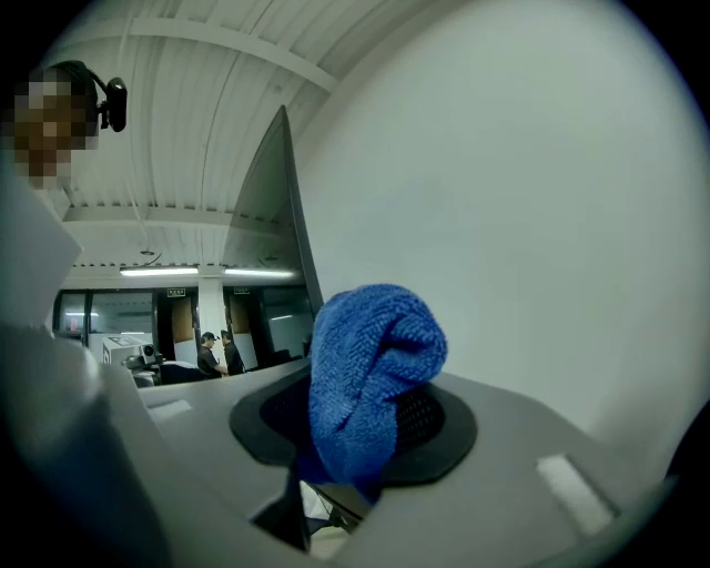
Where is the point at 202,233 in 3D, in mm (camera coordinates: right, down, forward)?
(-2181, -662, 1847)

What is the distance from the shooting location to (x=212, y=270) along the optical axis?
2.67 m

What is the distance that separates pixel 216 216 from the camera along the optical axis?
1622 mm

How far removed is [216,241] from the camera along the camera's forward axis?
2128mm

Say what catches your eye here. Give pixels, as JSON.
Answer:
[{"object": "bright blue cloth", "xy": [372, 372]}]

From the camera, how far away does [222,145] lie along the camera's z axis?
985mm

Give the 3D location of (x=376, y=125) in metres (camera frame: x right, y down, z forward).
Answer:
(0.089, -0.690, 0.595)

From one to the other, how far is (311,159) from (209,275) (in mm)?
3060

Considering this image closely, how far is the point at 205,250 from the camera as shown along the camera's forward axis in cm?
220.1

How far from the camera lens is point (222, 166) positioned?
1.17 meters

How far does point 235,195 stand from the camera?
1557 millimetres

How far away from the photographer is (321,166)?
0.91 meters
